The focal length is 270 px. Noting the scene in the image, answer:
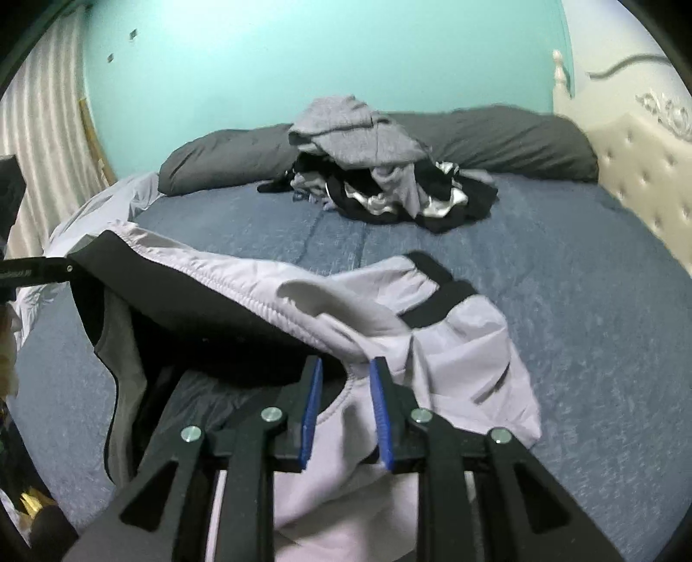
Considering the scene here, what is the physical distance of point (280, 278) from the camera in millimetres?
144

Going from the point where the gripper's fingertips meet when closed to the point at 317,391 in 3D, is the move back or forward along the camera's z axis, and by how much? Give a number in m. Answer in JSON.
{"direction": "back", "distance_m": 0.036}

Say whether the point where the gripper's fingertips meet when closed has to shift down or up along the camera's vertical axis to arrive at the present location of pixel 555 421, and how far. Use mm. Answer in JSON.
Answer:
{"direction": "down", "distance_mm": 96}

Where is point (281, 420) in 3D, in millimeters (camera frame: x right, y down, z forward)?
(-20, 37, 71)

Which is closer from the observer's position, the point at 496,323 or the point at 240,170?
the point at 496,323

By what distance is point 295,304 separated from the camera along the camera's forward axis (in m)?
0.146

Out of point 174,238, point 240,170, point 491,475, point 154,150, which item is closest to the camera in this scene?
point 491,475

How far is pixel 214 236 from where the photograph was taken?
0.573m

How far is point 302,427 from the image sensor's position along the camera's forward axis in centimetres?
7.1

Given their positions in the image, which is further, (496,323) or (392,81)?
(392,81)

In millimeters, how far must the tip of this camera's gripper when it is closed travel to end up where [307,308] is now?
44

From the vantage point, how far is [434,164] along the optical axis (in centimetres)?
46.1

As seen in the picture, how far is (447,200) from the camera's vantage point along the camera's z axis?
18.59 inches

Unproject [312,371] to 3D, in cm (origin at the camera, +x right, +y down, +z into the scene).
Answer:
(-1.4, 2.9, 10.0)

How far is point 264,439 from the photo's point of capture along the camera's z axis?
63 mm

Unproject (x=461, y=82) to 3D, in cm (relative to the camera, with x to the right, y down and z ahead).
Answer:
(44.9, -84.6, 72.6)

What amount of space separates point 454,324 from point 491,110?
0.847m

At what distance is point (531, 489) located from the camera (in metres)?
0.044

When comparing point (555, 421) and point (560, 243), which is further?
point (560, 243)

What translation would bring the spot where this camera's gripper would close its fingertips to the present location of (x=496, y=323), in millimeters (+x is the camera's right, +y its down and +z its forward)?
(126, -13, 73)

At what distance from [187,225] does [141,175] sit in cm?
81.8

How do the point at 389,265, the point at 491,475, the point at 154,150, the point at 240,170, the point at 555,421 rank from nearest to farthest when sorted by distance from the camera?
1. the point at 491,475
2. the point at 555,421
3. the point at 389,265
4. the point at 240,170
5. the point at 154,150

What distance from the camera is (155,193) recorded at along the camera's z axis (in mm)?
952

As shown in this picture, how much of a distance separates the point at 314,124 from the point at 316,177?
0.134 meters

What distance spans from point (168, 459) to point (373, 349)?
0.417 feet

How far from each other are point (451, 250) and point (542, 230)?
0.809 ft

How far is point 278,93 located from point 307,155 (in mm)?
639
